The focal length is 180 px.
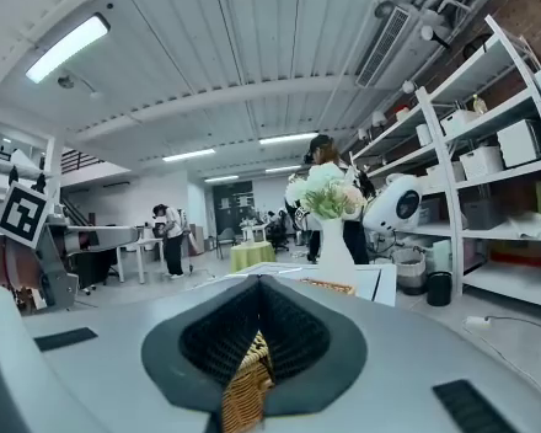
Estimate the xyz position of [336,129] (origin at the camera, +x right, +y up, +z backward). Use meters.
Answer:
(1.738, 2.192, -4.322)

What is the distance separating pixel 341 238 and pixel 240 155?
4838 millimetres

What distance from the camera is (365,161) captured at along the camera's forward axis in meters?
3.31

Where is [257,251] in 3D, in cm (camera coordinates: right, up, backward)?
(-15.1, -42.0, -221.9)

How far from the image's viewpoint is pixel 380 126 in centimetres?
234.6

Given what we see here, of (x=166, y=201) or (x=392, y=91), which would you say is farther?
(x=166, y=201)

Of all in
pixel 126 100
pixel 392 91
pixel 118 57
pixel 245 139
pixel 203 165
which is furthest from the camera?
pixel 203 165

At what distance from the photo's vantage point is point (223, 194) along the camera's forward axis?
5.17m

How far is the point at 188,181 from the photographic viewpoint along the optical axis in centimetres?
479.5

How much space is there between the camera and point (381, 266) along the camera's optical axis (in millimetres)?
624

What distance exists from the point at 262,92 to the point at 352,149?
325.8cm

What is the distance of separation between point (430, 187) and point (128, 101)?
4.26m

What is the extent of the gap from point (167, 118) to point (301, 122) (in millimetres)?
2818

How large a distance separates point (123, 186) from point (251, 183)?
12.937ft

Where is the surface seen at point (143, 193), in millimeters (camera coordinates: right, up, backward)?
(-3678, 556, -4655)

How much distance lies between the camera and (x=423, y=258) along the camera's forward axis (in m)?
1.55

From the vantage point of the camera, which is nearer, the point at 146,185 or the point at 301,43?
the point at 301,43

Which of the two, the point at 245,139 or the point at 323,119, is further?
the point at 245,139

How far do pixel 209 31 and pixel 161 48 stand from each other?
1.992 ft

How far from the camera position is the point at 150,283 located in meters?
3.06

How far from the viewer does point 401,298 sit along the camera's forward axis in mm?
1722

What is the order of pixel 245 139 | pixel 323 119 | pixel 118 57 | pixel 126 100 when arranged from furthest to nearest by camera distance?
pixel 245 139, pixel 323 119, pixel 126 100, pixel 118 57

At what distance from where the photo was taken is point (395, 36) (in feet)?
4.00
